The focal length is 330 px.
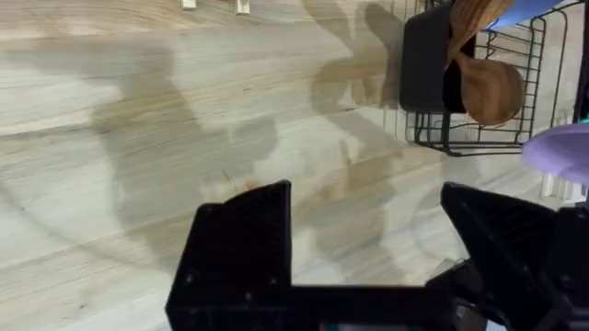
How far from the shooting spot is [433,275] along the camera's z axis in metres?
0.70

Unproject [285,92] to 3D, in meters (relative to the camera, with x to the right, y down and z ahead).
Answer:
(-0.009, -0.113, 0.493)

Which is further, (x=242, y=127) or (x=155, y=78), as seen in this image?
(x=242, y=127)

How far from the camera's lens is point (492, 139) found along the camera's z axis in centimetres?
72.7

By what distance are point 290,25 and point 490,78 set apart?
10.68 inches

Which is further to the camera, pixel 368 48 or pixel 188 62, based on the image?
pixel 368 48

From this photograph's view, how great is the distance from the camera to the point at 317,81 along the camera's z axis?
51.4cm

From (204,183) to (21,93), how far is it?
220 millimetres

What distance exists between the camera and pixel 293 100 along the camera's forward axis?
501 mm

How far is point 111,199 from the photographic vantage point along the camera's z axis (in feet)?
1.33

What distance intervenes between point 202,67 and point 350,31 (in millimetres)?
244

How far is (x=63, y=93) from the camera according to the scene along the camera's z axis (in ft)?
1.22

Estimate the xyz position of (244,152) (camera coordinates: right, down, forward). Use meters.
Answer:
(-0.068, -0.024, 0.476)

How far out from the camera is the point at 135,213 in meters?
0.42

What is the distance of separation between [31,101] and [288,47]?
320 mm

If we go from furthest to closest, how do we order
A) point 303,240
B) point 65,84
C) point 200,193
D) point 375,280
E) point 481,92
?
point 375,280 > point 303,240 > point 200,193 > point 481,92 > point 65,84

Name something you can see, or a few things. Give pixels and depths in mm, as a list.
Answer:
- wooden spoon (487, 87): 398 mm
- rack (479, 138): 704 mm
- black utensil holder (425, 63): 492 mm
- plate (561, 151): 431 mm
- bare pale counter (138, 119): 409 mm

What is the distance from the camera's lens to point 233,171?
472 mm
